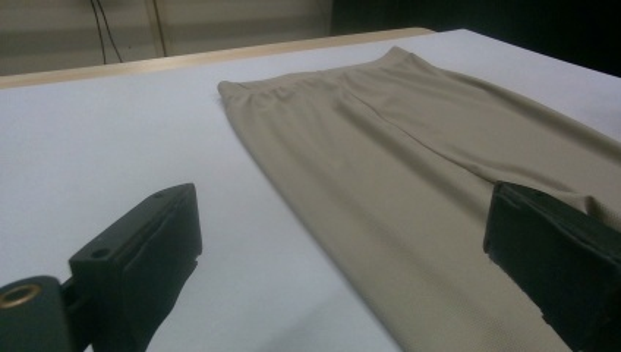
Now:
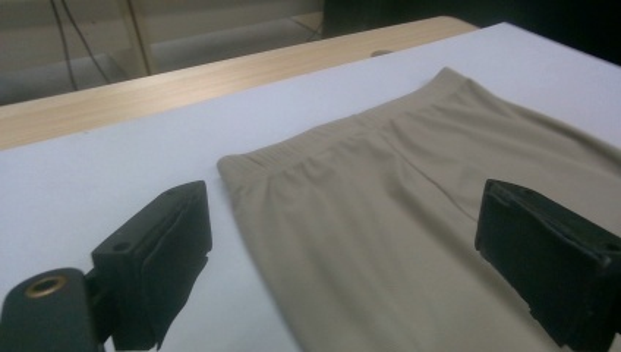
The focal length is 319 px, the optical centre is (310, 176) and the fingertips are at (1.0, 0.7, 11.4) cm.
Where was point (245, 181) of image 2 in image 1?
[234, 93]
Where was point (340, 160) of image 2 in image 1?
[301, 89]
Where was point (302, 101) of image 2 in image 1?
[282, 62]
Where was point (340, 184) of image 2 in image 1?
[299, 100]
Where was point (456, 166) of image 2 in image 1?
[385, 96]
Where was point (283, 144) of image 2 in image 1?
[264, 80]
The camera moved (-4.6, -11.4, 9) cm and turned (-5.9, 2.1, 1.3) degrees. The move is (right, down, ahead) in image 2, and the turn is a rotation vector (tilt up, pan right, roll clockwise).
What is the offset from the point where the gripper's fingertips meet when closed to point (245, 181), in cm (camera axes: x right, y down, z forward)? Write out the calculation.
Same point in image 1: (234, 93)
Lens distortion: small
With the camera's turn undone = (234, 93) rotated by (5.9, -2.1, -1.3) degrees = (216, 58)
Disparity in y = 58 - 181 = -123 px
Pixels from centre = 58 - 176 = -118 px
Depth = (focal length * move down - pixels from centre * move ahead) / disparity = (319 * (-11.4) - (-118) * 9) / (-123) = (-3636.6 - (-1062)) / (-123) = -2574.6 / (-123) = 20.9 cm
Right of the camera = (x - centre x) * depth / focal length = (245 - 310) * 20.9 / 319 = -4.3 cm
Down from the camera = (y - centre y) * depth / focal length = (181 - 176) * 20.9 / 319 = 0.3 cm
Offset = (right, down, depth) - fingertips = (-4.3, 0.3, 20.9) - (1.0, 0.7, 11.4) = (-5.3, -0.4, 9.5) cm
Between the fingers? no
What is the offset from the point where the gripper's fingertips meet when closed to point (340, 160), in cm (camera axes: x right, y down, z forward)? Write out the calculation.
Same point in image 1: (301, 89)
Lens distortion: small
With the camera's turn undone = (301, 89) rotated by (5.9, -2.1, -1.3) degrees = (286, 53)
Disparity in y = 53 - 160 = -107 px
Pixels from centre = 53 - 176 = -123 px
Depth = (focal length * move down - pixels from centre * move ahead) / disparity = (319 * (-11.4) - (-123) * 9) / (-107) = (-3636.6 - (-1107)) / (-107) = -2529.6 / (-107) = 23.6 cm
Right of the camera = (x - centre x) * depth / focal length = (340 - 310) * 23.6 / 319 = 2.2 cm
Down from the camera = (y - centre y) * depth / focal length = (160 - 176) * 23.6 / 319 = -1.2 cm
Offset = (right, down, depth) - fingertips = (2.2, -1.2, 23.6) - (1.0, 0.7, 11.4) = (1.2, -1.9, 12.2) cm
Between the fingers? no
